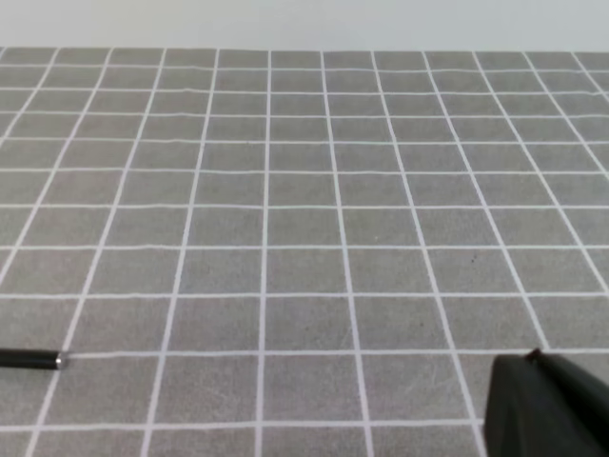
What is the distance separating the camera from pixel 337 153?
1.522ft

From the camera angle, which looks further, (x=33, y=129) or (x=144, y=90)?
(x=144, y=90)

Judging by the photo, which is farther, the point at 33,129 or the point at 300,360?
the point at 33,129

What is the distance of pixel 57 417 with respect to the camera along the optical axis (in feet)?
0.902

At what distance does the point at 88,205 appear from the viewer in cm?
39.7

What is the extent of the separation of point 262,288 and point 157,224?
0.301ft

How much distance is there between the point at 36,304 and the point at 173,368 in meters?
0.094

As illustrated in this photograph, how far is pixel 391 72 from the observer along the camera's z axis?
0.583 meters

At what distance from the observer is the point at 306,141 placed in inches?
18.75

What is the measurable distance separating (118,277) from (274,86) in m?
0.280

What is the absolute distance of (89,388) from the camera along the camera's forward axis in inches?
11.29

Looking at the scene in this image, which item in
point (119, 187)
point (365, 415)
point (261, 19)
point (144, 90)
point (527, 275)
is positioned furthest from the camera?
point (261, 19)

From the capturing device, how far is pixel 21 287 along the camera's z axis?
33.8cm

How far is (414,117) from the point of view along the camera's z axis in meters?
0.517

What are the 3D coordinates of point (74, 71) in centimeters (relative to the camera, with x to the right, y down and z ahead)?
(-20.6, -16.3, 54.7)

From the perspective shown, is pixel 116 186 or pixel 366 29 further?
pixel 366 29

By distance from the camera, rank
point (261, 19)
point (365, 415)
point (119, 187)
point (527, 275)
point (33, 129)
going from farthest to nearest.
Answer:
point (261, 19)
point (33, 129)
point (119, 187)
point (527, 275)
point (365, 415)

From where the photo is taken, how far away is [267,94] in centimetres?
53.5

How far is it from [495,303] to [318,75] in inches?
12.55

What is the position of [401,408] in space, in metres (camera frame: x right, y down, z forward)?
(0.052, 0.080, 0.285)

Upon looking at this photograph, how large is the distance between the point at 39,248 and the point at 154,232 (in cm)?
7.0

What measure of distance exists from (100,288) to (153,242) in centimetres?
4.8

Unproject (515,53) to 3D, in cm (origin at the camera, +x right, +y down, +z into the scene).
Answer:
(23.9, -20.8, 63.2)
